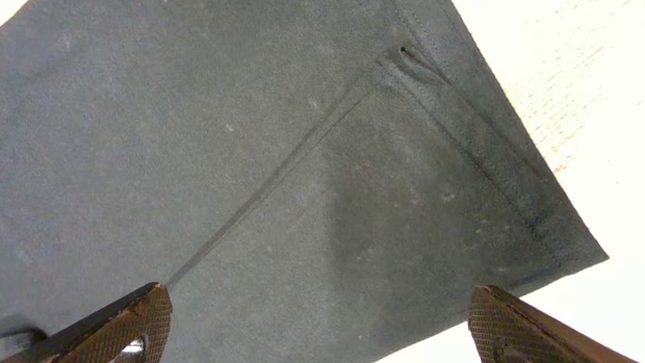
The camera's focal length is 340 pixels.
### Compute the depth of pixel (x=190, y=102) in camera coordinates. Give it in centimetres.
~21.9 cm.

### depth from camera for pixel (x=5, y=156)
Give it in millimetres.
~277 mm.

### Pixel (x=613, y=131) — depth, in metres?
~0.162 m.

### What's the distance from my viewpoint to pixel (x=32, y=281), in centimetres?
~30.3 cm.

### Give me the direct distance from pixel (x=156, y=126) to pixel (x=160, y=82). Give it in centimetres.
~3.0 cm.

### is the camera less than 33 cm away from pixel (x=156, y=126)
Yes.

